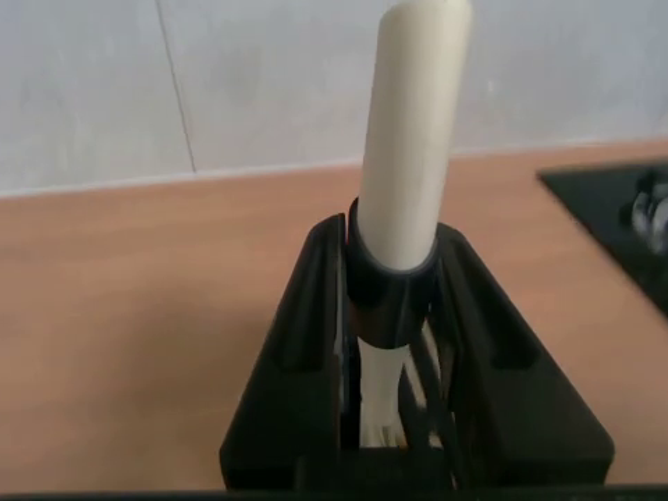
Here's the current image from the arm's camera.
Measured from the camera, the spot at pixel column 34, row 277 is 47.8 cm away.
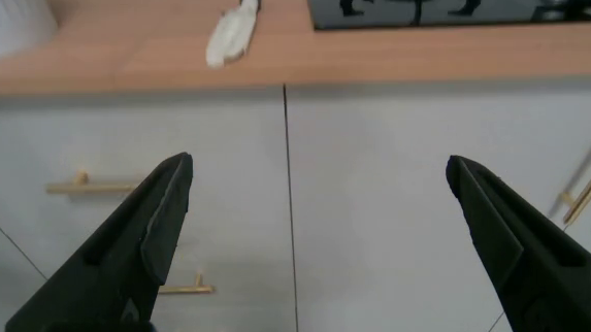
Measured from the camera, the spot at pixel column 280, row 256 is 56.6 cm away.
